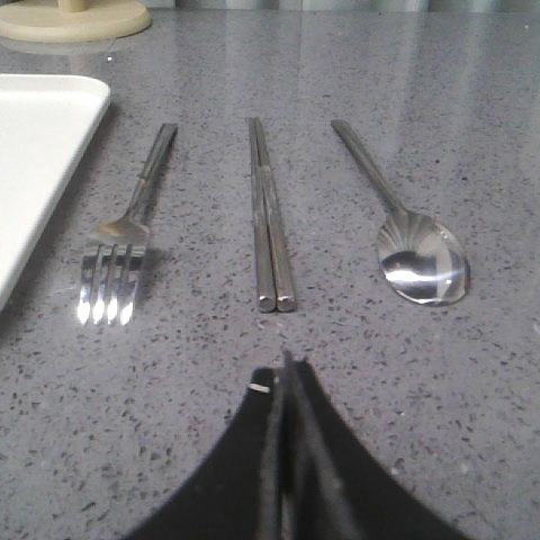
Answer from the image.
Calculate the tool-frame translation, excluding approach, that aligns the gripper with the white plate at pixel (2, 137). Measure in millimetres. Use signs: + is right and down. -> -163, -22
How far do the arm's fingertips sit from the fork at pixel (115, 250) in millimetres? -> 125
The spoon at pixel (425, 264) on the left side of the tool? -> Nope.
